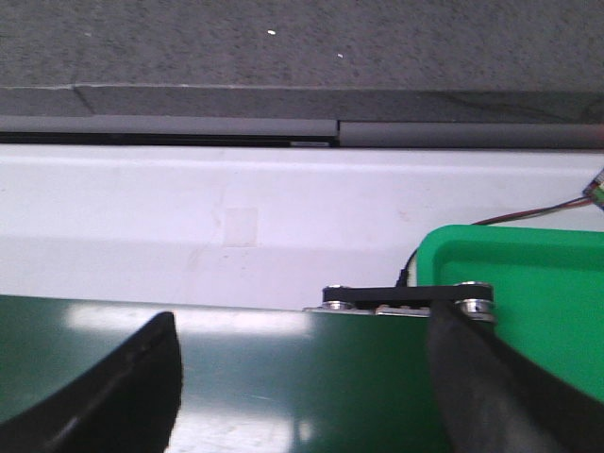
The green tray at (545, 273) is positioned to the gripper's right.
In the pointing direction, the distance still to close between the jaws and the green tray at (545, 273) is 24.6 centimetres.
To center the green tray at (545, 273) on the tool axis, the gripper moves 19.7 centimetres right and 10.8 centimetres down.
